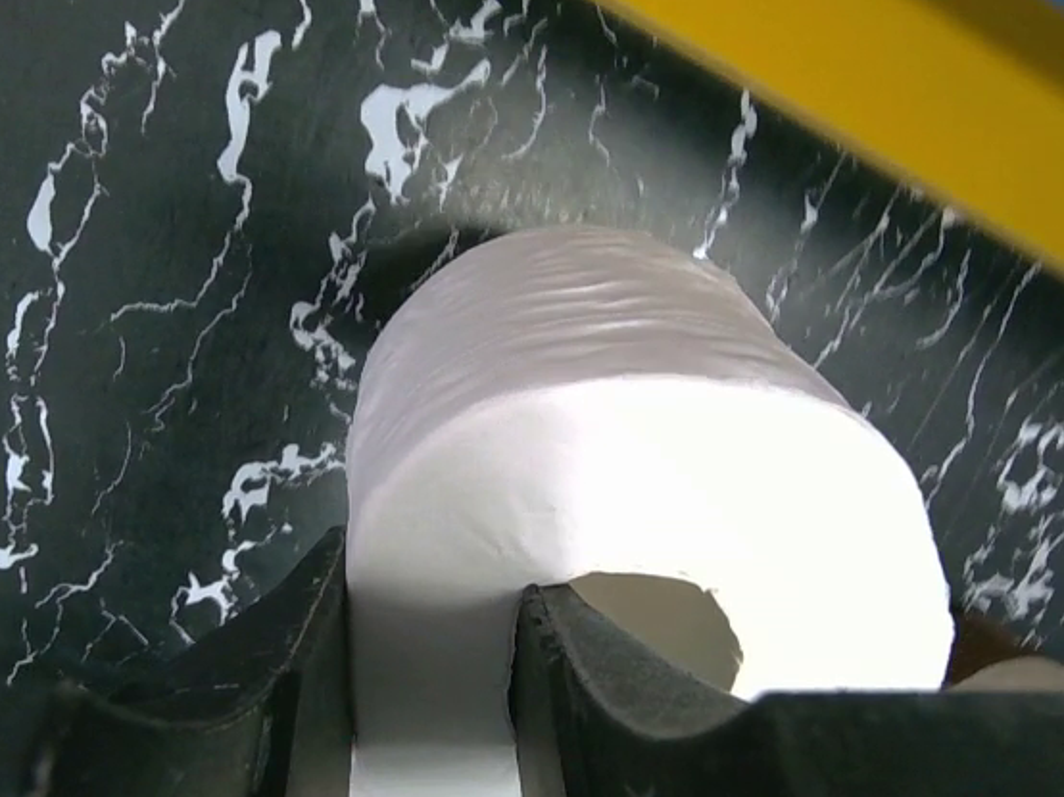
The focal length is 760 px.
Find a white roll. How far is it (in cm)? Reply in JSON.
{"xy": [582, 406], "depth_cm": 10.5}
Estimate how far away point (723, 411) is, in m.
0.105
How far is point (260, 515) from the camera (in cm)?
31.2
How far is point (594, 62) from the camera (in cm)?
26.8
